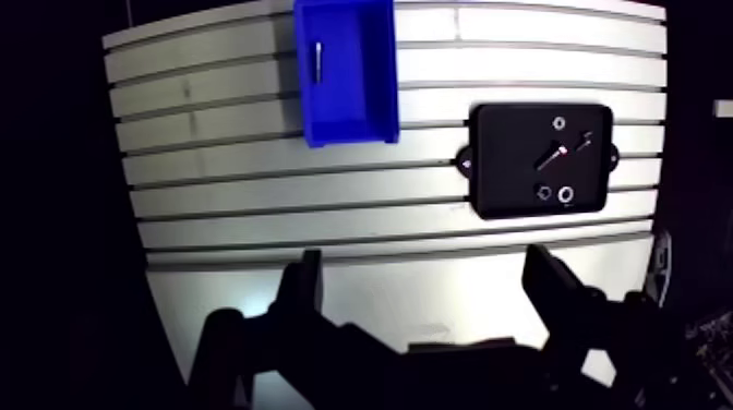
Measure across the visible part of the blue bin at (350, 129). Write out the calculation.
Actual size ≈ 10.1 cm
Opposite edges: (299, 74), (396, 69)
Apparent size = √((396 - 299)² + (74 - 69)²) = 97 px
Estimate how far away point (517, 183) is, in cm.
52.3
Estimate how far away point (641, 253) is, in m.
0.547
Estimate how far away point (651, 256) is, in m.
0.558
